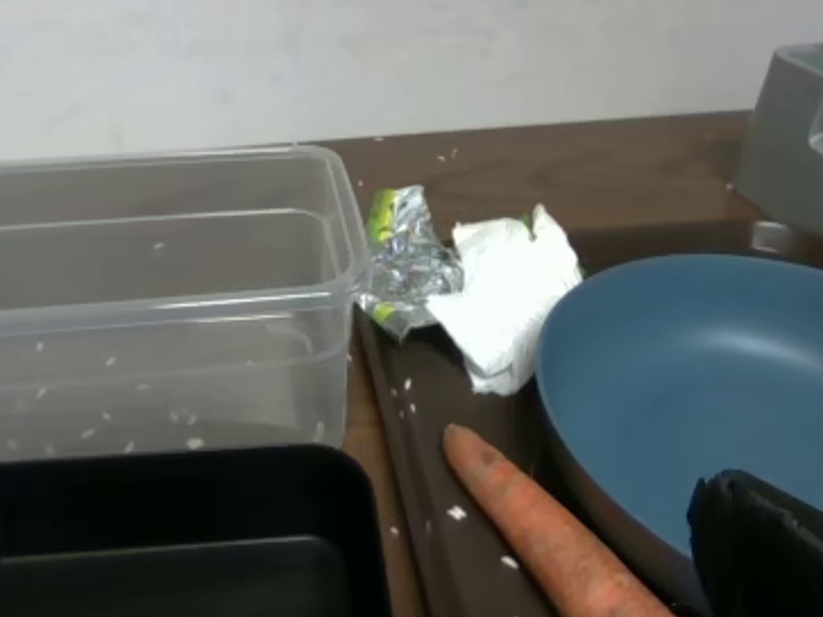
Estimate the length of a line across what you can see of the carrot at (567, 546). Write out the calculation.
Actual span ~ 2.4 cm
Edge pixels: (536, 579), (585, 529)
Apparent span = sqrt((585 - 536)**2 + (579 - 529)**2) = 70 px
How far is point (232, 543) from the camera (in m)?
0.28
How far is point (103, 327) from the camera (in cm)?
24.8
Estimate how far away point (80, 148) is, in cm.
59.2
